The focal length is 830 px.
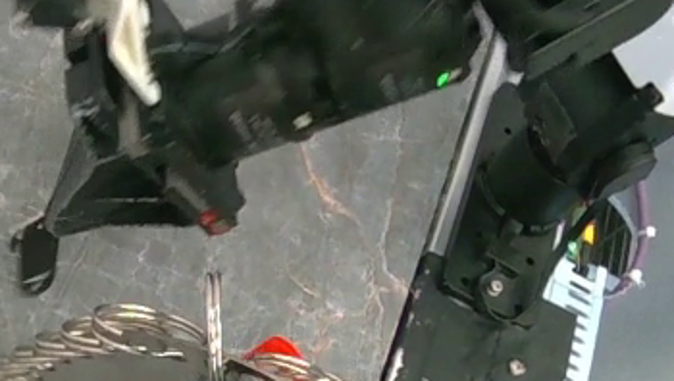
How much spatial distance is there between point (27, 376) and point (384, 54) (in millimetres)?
172

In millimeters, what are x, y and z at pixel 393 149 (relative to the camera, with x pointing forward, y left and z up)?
(602, -37, 28)

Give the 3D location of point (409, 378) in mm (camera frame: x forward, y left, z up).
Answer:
(508, -43, -115)

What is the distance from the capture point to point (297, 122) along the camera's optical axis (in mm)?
320

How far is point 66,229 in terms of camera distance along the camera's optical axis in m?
0.393

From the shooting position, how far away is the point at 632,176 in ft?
1.664

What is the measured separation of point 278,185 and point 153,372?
39.1 centimetres

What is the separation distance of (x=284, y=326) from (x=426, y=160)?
0.178 metres

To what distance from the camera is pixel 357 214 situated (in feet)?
1.834

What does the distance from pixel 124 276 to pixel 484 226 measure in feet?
0.817

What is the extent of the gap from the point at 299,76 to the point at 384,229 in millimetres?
266

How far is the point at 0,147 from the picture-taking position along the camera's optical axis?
0.485m

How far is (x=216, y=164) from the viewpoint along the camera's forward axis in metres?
0.332

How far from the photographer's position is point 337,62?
0.295 metres

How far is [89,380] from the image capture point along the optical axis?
0.531 feet

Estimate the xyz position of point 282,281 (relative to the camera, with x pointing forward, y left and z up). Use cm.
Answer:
(51.1, 3.5, -5.7)

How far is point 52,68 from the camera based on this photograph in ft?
1.733
